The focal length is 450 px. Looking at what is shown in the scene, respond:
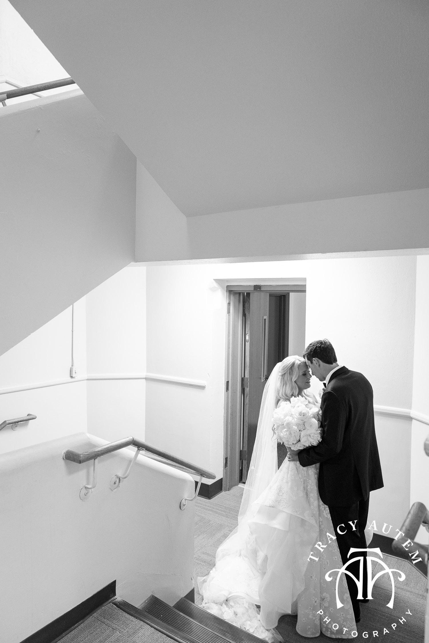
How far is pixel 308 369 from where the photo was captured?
3783mm

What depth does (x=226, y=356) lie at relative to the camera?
532 centimetres

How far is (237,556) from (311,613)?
836 millimetres

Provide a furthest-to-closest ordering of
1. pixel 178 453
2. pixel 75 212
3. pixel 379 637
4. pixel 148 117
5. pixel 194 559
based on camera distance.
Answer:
pixel 178 453
pixel 194 559
pixel 379 637
pixel 75 212
pixel 148 117

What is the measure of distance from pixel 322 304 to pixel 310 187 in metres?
2.35

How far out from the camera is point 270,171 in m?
2.04

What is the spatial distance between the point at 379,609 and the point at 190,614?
1405 mm

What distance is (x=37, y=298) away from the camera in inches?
91.2

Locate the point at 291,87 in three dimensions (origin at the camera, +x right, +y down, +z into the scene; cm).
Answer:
(28, -85, 164)

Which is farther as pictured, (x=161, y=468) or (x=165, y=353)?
(x=165, y=353)

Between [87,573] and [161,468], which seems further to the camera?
[161,468]

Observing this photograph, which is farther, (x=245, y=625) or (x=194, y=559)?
(x=194, y=559)

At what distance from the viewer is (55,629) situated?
7.00ft

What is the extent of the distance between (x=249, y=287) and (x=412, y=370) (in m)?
2.01

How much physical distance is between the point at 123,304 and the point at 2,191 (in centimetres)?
345

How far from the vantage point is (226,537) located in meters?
4.31

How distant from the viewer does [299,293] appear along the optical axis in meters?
5.97

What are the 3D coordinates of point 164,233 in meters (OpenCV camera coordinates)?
(-0.30, -0.53, 2.72)

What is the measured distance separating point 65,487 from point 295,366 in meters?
2.14

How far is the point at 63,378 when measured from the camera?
497 centimetres

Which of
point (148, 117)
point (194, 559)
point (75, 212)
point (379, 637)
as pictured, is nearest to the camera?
point (148, 117)

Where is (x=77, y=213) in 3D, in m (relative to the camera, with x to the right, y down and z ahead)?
(-0.75, -0.60, 2.48)

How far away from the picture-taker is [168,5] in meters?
1.55
